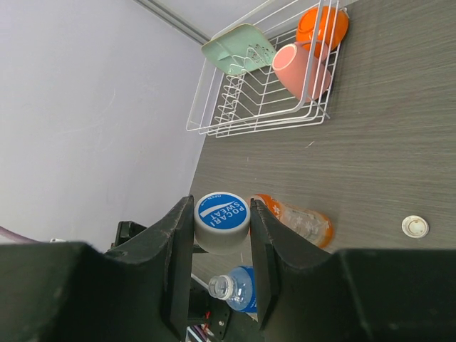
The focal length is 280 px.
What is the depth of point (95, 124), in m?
0.788
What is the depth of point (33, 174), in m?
0.712
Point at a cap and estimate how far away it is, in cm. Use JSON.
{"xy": [415, 227], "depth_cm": 38.7}
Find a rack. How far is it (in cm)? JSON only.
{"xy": [249, 102], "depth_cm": 76.5}
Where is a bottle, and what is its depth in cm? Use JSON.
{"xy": [233, 288], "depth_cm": 37.4}
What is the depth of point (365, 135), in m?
0.488
